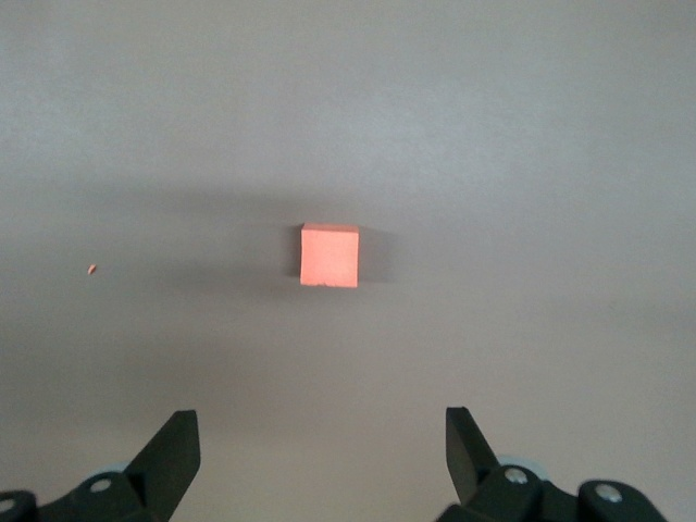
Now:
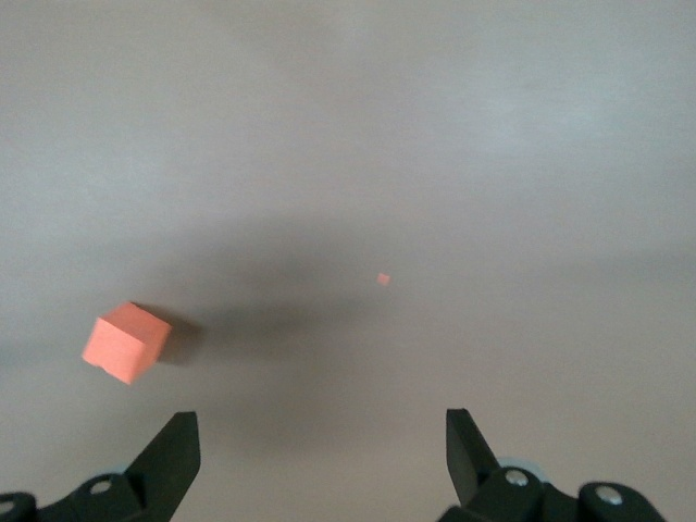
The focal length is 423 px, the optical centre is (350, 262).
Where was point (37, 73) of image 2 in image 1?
out of view
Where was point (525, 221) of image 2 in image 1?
[225, 237]
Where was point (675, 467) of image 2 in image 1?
[339, 477]
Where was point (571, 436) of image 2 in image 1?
[254, 441]
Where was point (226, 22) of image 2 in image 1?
out of view
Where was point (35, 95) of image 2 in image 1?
out of view
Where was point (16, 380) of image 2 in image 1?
out of view
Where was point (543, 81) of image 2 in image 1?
[249, 113]
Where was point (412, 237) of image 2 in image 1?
[121, 232]
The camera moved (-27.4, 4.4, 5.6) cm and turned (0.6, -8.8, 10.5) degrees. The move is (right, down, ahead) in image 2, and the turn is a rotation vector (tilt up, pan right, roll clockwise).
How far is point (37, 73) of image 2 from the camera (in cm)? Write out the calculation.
In image 1: out of view, so can't triangulate
Depth by eye ≈ 50.3 cm
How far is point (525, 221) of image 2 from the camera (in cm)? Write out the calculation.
In image 1: (225, 237)
Lens distortion: small
Corrected for the turn = (225, 237) rotated by (-0.6, 8.8, -10.5) degrees = (291, 259)
Disparity in x = 291 − 525 = -234 px
Pixels from centre = 291 − 350 = -59 px
Depth = (focal length × move right − pixels from centre × move ahead) ÷ disparity = (423 × (-27.4) − (-59) × 5.6) ÷ (-234) = (-11590.2 − (-330.4)) ÷ (-234) = -11259.8 ÷ (-234) = 48.1 cm
